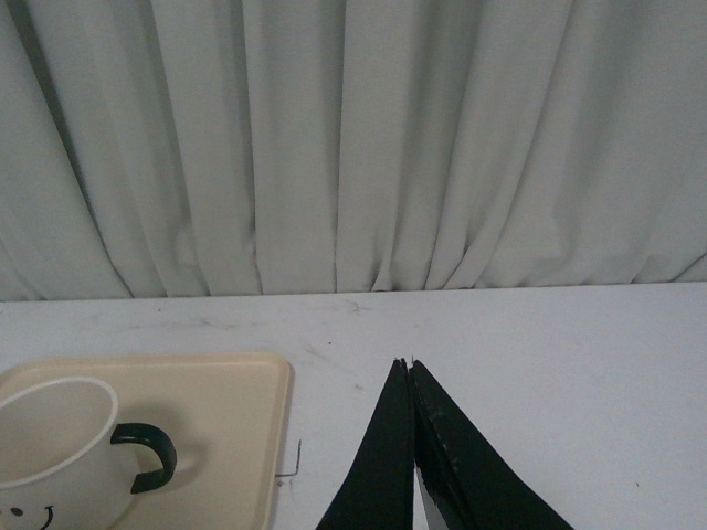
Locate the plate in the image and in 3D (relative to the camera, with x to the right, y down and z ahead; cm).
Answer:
(238,419), at (-11.0, 14.1, 41.5)

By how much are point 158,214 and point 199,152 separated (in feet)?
0.307

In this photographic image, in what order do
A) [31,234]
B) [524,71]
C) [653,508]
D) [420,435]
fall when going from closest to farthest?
[420,435], [653,508], [524,71], [31,234]

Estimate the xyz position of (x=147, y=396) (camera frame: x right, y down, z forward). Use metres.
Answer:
(-0.207, 0.127, 0.439)

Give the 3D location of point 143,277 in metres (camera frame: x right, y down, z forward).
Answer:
(-0.272, 0.009, 0.566)

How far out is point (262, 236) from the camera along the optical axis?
52.5 cm

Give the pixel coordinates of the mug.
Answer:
[55, 454]

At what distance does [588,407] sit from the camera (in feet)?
1.411

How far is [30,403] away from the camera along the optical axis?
0.320 meters

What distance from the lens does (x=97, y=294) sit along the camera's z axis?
0.579 m

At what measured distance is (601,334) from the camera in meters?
0.526

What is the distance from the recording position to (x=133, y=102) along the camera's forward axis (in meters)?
0.420

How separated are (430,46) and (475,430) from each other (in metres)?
0.425

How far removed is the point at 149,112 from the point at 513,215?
0.416 m

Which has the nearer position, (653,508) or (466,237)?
(653,508)

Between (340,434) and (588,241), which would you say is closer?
(340,434)

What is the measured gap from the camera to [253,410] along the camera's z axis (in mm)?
424

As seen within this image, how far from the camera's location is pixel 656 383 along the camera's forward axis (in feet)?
1.498

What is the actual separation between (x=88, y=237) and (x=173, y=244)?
0.097 m
